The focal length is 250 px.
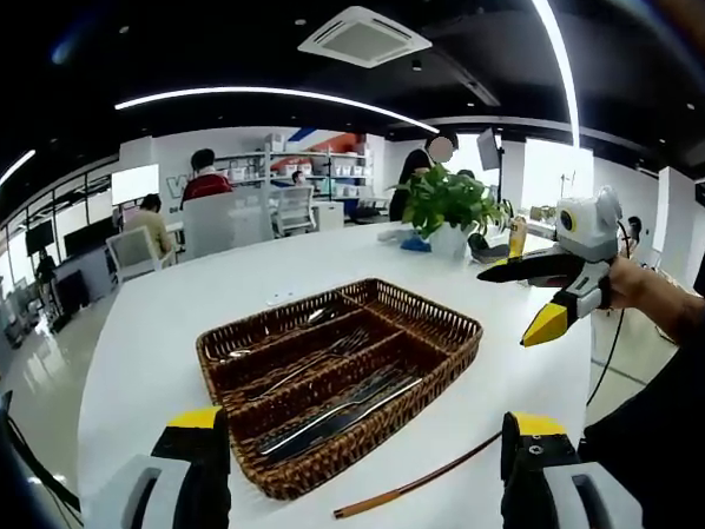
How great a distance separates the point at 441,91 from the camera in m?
3.32

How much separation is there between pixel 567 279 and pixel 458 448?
8.61 inches

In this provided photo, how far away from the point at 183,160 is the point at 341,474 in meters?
4.83

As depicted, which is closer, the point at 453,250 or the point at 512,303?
the point at 512,303

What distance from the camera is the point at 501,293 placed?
52.4cm

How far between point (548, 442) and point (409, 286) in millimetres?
533

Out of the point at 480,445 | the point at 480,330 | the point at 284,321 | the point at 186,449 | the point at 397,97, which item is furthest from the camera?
the point at 397,97

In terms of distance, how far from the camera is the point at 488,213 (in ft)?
2.38

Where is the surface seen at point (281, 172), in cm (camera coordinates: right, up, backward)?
(-127.0, 164.4, -409.6)

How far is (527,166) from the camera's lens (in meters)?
3.41

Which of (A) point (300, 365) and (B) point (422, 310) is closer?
(A) point (300, 365)

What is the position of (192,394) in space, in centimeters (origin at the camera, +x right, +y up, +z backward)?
(-22.0, -16.6, -25.2)

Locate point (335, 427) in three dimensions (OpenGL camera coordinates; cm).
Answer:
(-2.1, -17.0, -22.2)

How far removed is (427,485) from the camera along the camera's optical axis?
0.478 ft

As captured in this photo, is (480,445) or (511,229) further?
(511,229)

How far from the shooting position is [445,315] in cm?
37.8

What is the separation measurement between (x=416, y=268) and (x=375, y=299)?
10.09 inches

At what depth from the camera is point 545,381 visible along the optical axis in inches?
9.85

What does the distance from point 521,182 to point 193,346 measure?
4887 millimetres

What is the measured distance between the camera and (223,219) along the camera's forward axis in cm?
106.7

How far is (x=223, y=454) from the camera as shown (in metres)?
0.06

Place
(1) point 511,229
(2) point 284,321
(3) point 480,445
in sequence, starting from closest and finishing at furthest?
1. (3) point 480,445
2. (2) point 284,321
3. (1) point 511,229

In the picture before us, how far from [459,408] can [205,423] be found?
0.26 metres
